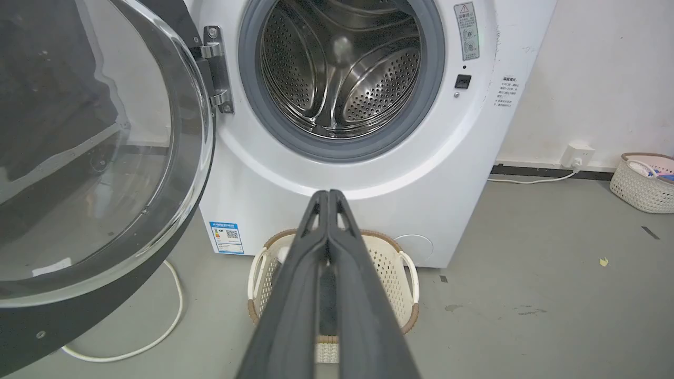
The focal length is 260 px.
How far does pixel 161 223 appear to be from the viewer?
0.306 m

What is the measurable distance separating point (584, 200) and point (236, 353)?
4.228 ft

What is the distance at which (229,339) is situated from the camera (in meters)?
0.527

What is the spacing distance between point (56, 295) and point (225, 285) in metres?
0.461

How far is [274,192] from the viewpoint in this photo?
0.547 metres

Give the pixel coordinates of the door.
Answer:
(89,157)

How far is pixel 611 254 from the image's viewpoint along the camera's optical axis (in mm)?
736

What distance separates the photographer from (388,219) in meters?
0.569

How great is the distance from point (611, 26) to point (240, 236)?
4.302 ft

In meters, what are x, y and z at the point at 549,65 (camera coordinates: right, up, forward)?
(0.745, 0.410, 0.850)

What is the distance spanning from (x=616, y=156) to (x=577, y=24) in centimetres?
62.3

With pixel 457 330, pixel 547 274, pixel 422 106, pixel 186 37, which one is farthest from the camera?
pixel 547 274

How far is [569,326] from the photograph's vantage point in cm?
56.4

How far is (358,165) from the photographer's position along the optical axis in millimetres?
519

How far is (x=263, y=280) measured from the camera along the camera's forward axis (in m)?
0.515

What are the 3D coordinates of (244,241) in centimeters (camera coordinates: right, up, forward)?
(-22.4, -14.6, 63.9)

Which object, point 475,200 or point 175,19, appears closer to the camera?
point 175,19

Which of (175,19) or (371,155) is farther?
(371,155)
